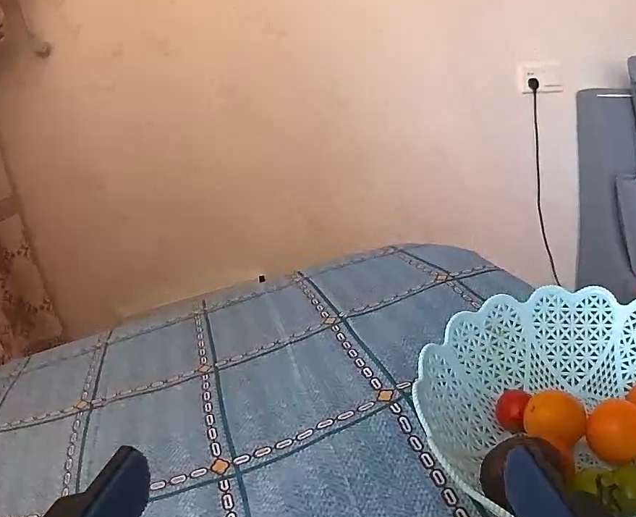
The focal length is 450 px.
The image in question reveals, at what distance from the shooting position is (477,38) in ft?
3.728

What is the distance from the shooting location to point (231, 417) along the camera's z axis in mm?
318

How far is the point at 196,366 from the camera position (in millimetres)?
397

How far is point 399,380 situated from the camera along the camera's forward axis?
317 mm

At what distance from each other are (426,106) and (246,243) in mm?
621

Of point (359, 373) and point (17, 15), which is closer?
point (359, 373)

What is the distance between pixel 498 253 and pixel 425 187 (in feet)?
1.184

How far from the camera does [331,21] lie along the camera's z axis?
1038 millimetres

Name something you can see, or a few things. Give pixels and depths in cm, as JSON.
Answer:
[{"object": "grey sofa", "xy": [614, 184], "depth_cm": 121.5}, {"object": "blue checked cloth", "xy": [274, 394], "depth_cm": 33.7}, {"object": "light blue lattice basket", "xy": [571, 336], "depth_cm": 28.7}]

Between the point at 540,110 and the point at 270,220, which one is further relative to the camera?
the point at 540,110

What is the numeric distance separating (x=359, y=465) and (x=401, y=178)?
104.7 centimetres

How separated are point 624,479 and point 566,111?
56.35 inches

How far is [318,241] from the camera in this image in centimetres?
121.2

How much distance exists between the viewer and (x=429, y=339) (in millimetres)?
355

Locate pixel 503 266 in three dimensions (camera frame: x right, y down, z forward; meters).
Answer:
(0.618, 0.015, 1.396)

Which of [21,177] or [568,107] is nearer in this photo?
[21,177]

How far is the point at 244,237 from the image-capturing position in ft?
3.800

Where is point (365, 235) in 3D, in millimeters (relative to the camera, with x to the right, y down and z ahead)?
(133, -65, 1241)
